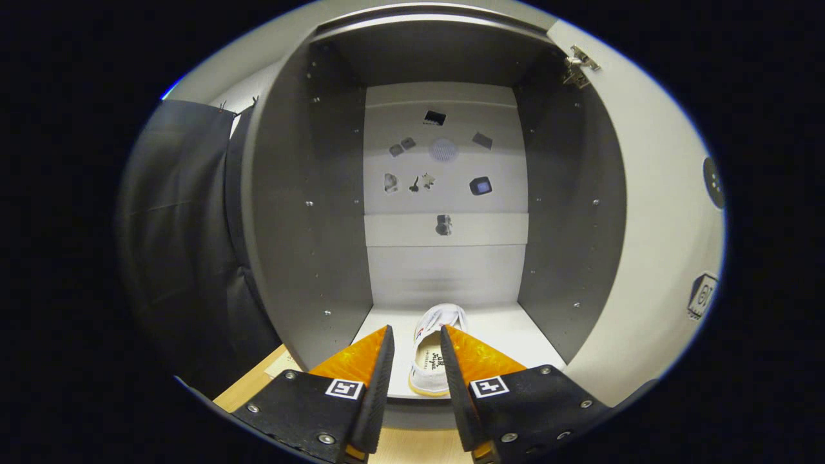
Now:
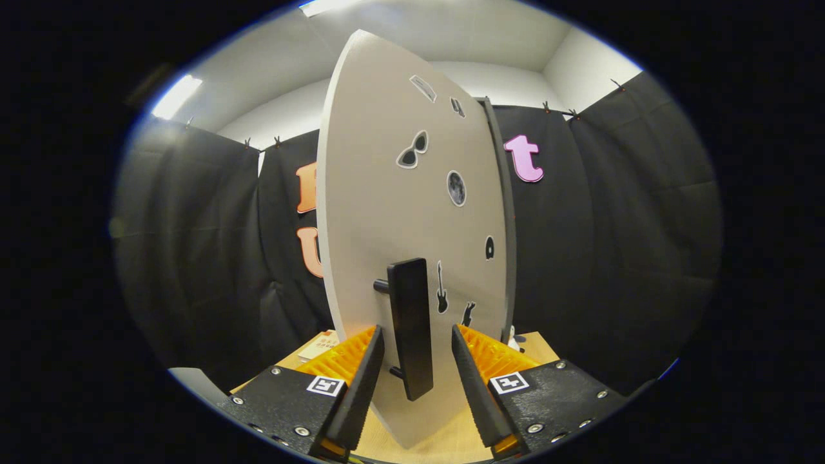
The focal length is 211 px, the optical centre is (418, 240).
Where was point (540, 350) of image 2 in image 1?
hidden
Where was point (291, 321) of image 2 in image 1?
[264, 315]
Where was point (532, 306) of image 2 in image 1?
hidden
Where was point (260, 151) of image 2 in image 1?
[236, 114]
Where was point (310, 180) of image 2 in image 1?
hidden
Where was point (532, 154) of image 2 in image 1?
hidden
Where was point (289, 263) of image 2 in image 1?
hidden
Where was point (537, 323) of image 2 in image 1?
hidden
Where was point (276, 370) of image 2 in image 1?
on the gripper
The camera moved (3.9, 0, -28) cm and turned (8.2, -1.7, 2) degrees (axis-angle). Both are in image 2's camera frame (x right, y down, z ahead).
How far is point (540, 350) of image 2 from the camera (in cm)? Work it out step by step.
Same point in image 1: hidden, so can't triangulate
Estimated depth ≈ 65.4 cm
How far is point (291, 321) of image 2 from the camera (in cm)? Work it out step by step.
Same point in image 1: (264, 315)
Lens distortion: too large to triangulate
Estimated depth ≈ 99.3 cm
